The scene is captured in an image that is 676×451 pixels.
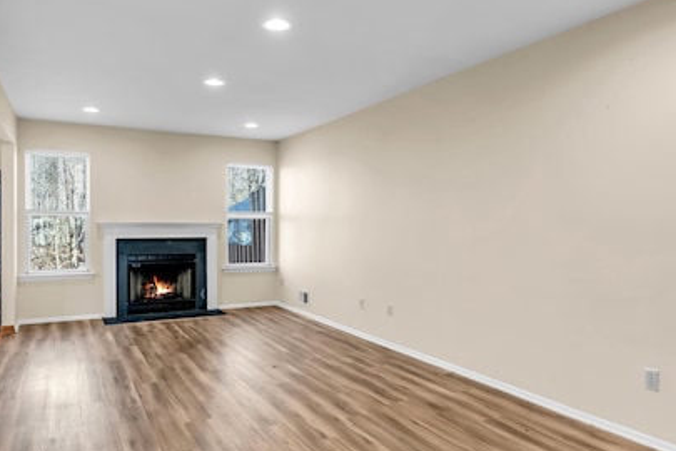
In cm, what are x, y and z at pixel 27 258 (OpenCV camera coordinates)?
(-393, 41, 562)

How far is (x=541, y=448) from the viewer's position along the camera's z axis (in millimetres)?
2774

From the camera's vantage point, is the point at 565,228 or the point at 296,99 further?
the point at 296,99

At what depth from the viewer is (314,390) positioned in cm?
359

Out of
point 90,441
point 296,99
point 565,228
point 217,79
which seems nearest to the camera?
point 90,441

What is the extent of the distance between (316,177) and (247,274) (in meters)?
1.93

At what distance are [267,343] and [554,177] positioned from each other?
124 inches

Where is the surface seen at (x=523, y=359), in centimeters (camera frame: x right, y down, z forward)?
(136, 100, 359)

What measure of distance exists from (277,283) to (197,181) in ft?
6.54

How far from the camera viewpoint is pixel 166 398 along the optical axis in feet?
10.9

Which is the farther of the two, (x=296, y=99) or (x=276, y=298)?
(x=276, y=298)

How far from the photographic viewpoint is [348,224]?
5.65 m

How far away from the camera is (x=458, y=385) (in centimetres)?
383

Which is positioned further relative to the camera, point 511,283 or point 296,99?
point 296,99

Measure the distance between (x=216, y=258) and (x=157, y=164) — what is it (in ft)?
5.12

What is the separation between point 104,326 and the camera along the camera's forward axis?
5.56 metres

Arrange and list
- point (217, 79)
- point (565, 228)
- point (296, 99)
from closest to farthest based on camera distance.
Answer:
point (565, 228) → point (217, 79) → point (296, 99)

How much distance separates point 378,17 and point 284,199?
4335 millimetres

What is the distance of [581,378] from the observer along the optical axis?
10.6ft

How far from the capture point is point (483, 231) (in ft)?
12.9

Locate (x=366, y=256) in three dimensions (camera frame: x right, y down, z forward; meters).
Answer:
(0.30, 0.35, 5.32)

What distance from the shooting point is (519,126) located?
11.9 ft

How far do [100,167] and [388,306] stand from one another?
4127 mm
